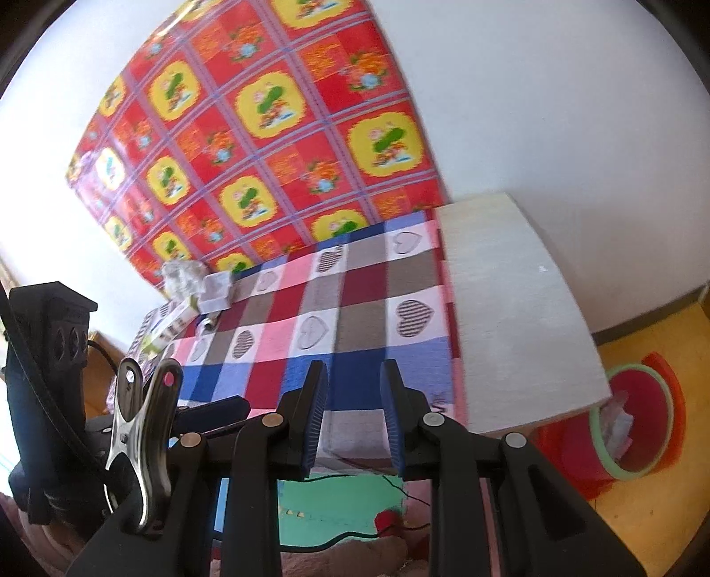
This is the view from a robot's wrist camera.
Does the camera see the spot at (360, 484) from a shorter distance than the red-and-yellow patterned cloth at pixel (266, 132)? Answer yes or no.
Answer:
No.
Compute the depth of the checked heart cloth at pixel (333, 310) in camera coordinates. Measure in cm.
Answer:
40.6 centimeters.
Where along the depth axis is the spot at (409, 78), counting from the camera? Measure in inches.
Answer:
12.3 inches.
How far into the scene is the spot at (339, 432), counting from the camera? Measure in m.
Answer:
0.274 meters.
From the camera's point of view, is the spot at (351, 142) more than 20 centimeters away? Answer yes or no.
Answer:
Yes.
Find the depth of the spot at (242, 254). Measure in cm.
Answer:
61.1 centimeters.
